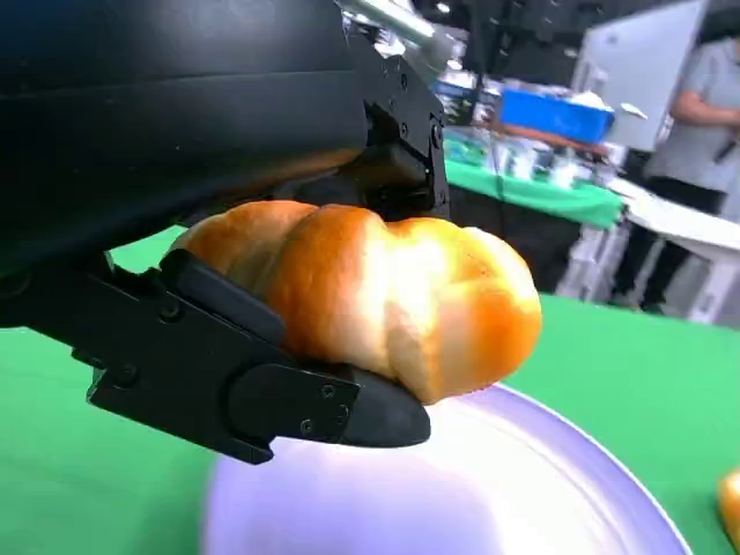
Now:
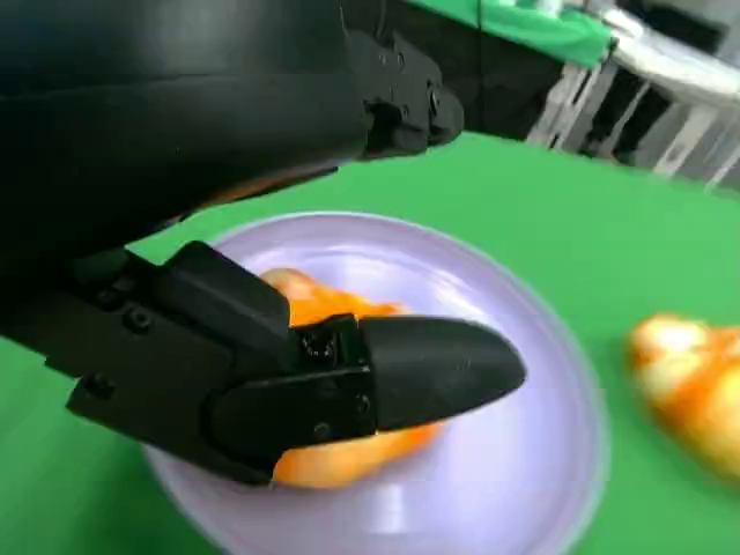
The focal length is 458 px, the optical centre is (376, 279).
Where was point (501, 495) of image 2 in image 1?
out of view
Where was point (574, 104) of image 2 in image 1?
[596, 261]
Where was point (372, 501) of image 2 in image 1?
out of view
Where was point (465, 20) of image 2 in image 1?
[487, 192]
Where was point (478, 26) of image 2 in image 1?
[499, 197]
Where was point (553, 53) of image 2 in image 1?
[571, 217]
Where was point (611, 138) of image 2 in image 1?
[635, 292]
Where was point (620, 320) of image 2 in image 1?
[696, 473]
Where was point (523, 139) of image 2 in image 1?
[551, 292]
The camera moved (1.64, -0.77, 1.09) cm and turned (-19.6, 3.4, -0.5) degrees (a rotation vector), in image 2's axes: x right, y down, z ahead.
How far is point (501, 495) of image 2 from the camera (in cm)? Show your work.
In image 1: out of view, so can't triangulate
Estimated depth ≈ 17.8 cm
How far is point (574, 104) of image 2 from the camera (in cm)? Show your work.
In image 1: (596, 261)
Lens distortion: small
Without the rotation = (596, 261) rotated by (19.6, -3.4, 0.5) degrees = (579, 100)
Shift in x = 579 − 574 = 5 px, too small to triangulate
Estimated depth ≈ 93.6 cm
